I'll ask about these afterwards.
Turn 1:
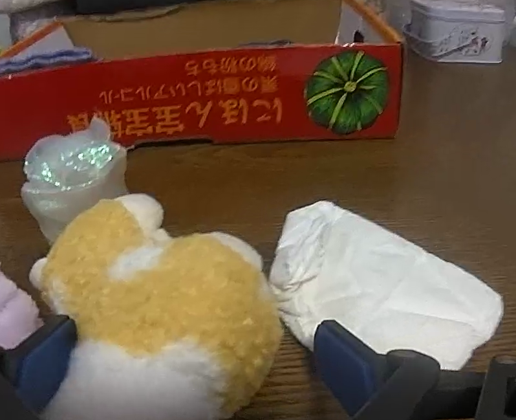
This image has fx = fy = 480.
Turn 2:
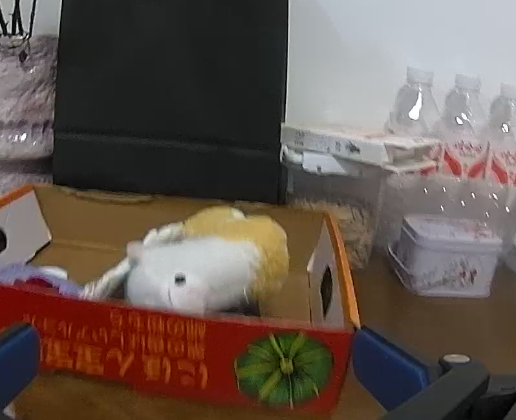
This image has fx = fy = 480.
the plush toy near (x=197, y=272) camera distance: 292 mm
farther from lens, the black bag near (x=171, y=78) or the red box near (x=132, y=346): the black bag
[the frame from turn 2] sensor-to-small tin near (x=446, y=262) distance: 469 mm
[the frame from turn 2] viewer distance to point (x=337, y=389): 284 mm
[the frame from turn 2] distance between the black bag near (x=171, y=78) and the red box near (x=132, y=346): 294 mm
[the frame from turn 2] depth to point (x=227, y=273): 300 mm
